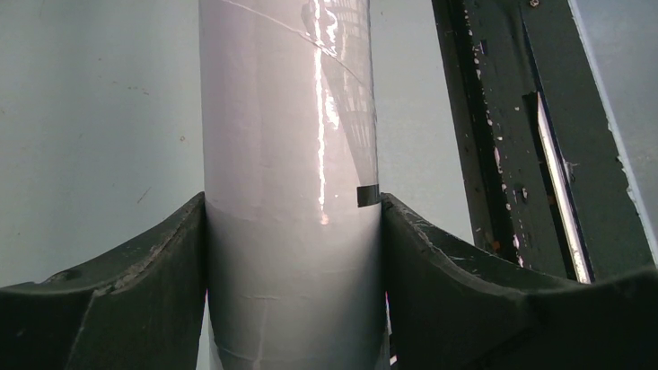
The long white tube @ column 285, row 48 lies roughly 6.3 cm from the fingertips.
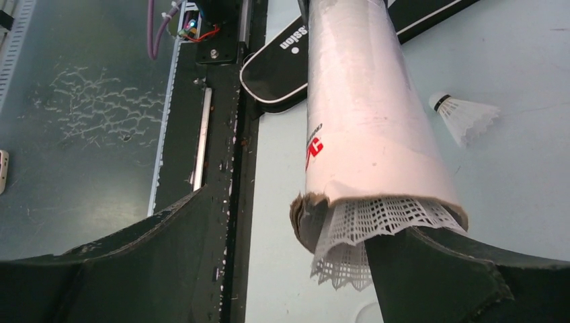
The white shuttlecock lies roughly 31.1 cm from the fingertips.
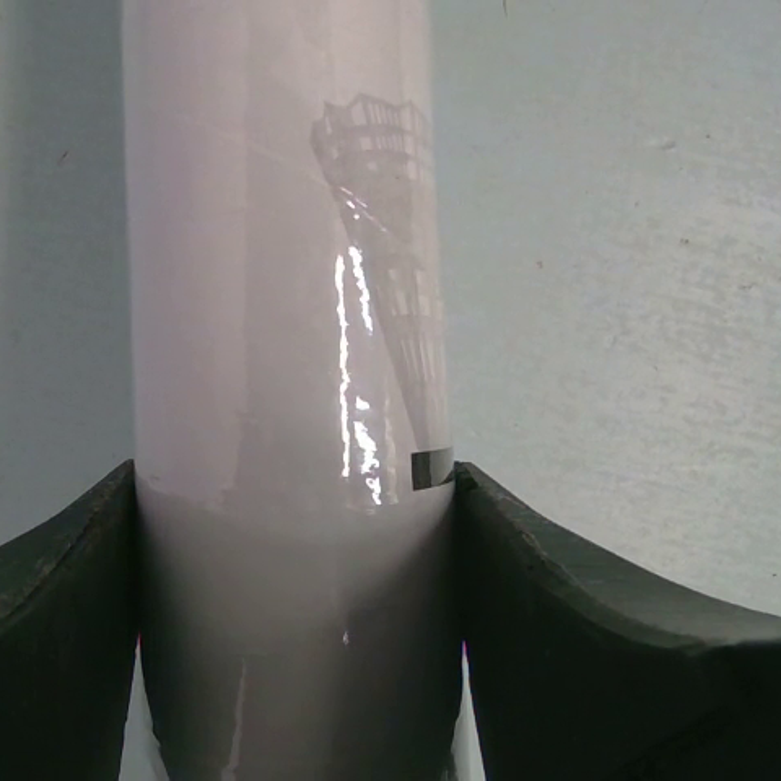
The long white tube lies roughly 5.2 cm from the fingertips.
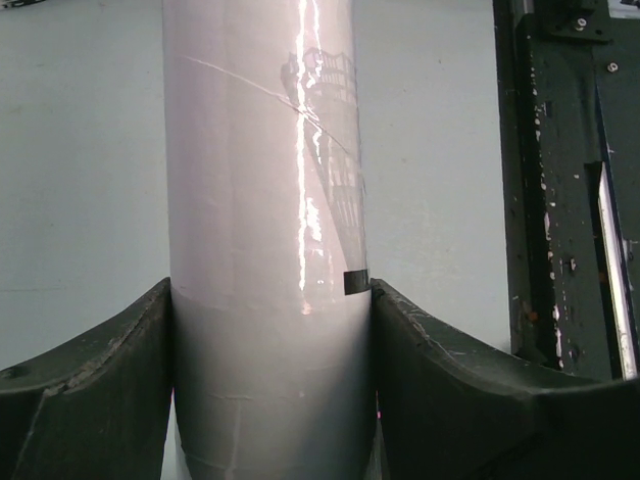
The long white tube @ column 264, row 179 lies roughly 5.2 cm from the fingertips.
